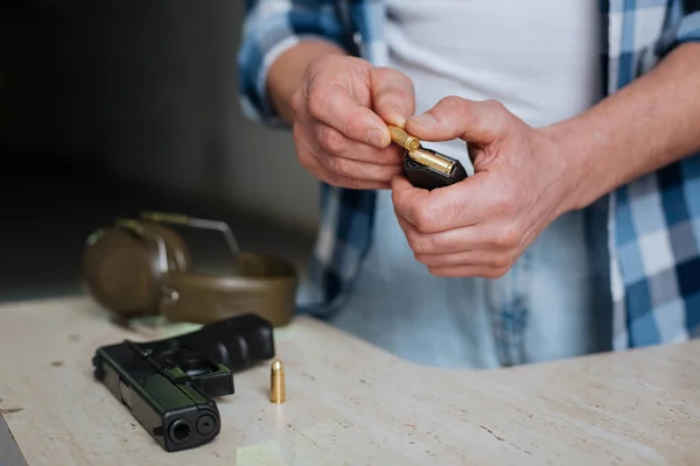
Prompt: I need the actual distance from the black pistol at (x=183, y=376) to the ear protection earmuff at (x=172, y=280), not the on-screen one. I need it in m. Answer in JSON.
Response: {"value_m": 0.230}

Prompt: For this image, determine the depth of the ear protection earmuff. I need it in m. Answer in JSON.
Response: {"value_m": 1.194}

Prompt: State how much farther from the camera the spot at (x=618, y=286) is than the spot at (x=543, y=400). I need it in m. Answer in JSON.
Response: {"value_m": 0.246}

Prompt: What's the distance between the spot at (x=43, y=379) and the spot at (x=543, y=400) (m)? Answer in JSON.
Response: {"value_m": 0.365}

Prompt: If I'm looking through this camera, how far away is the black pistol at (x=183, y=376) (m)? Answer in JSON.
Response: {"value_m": 0.975}

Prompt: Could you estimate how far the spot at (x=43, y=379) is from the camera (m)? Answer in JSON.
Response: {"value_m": 1.051}

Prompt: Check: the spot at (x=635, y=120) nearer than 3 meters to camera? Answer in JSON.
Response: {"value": true}

